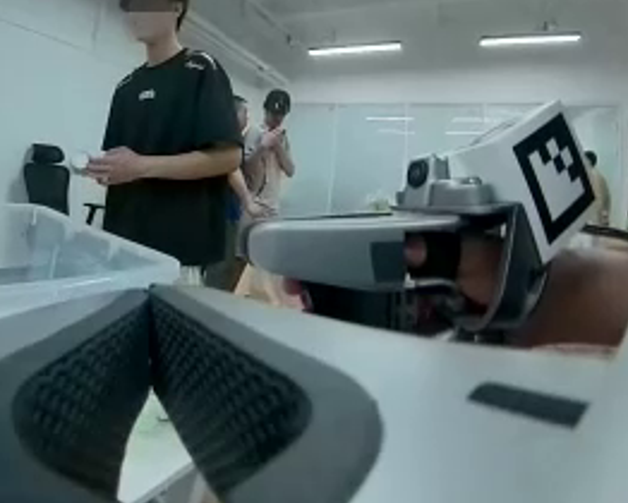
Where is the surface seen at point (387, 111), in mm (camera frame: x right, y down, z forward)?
(1242, -2081, 5729)

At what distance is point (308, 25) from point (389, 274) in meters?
6.271

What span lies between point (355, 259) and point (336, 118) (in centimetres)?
610.3

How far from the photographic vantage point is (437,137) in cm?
561.7

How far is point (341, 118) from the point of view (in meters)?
5.869

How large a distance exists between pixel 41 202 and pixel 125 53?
1.856m

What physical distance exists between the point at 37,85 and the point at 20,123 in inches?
14.82

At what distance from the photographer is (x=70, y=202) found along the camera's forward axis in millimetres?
2715

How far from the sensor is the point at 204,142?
95.2 cm

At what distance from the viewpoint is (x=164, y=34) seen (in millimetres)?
898

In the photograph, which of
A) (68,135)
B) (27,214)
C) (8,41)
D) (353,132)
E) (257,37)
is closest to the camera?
(27,214)

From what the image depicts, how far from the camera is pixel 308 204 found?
604.1cm

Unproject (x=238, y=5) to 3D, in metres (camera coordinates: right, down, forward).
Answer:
(-0.784, -3.226, 4.082)

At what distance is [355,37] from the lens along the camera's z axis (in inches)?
216.50

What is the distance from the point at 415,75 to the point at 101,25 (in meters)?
4.822

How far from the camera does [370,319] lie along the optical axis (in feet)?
0.706

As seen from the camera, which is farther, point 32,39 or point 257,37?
point 257,37

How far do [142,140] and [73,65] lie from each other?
2.423 meters

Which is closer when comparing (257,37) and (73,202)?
(73,202)

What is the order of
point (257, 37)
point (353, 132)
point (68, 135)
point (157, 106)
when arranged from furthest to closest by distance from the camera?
point (353, 132) > point (257, 37) > point (68, 135) > point (157, 106)

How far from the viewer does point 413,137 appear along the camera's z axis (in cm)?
569.2

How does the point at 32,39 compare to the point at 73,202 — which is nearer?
the point at 32,39

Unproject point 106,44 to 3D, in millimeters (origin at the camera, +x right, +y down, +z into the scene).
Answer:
(-1892, -1934, 2664)
